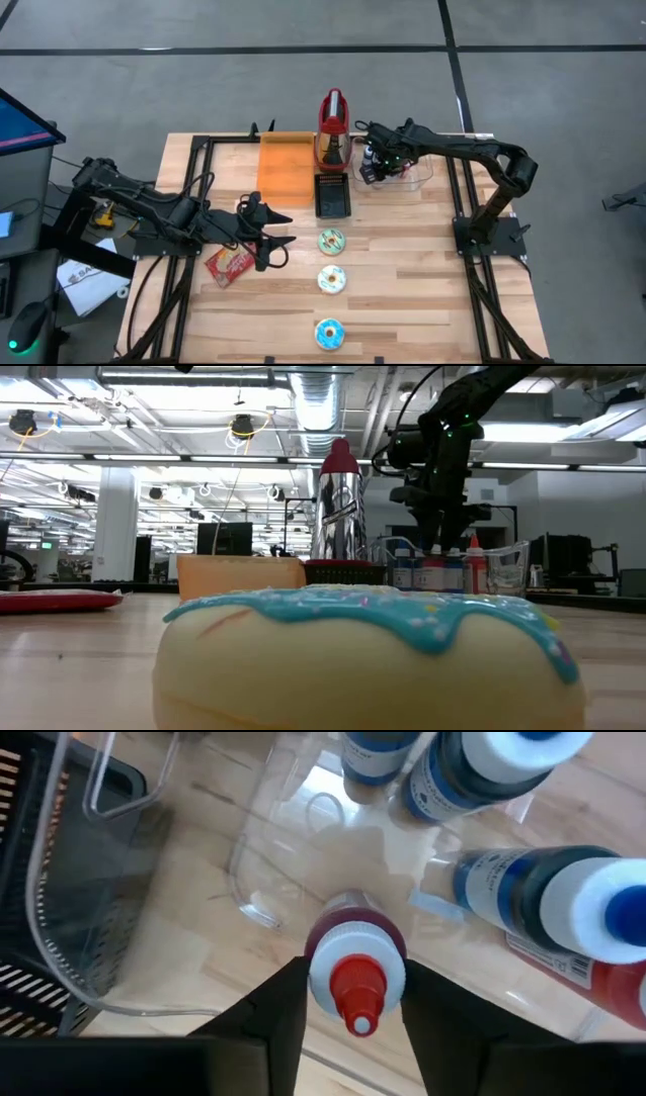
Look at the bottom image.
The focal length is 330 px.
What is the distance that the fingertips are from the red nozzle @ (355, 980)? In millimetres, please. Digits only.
26
